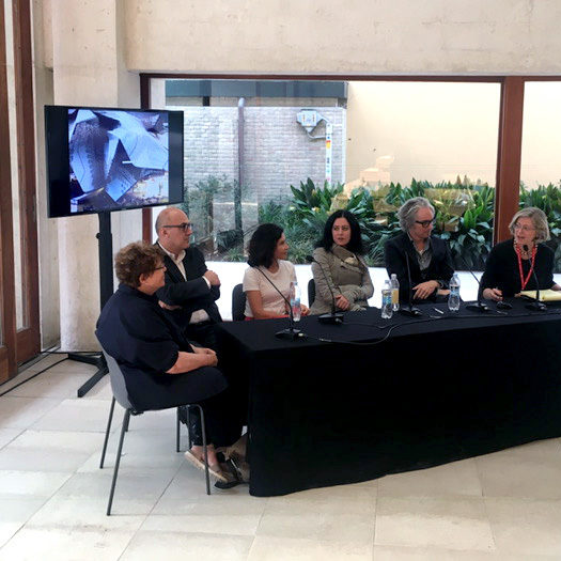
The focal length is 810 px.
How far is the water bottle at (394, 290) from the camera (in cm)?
495.7
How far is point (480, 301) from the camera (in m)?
5.051
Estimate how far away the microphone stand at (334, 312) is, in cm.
462.5
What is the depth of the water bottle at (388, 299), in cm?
479.7
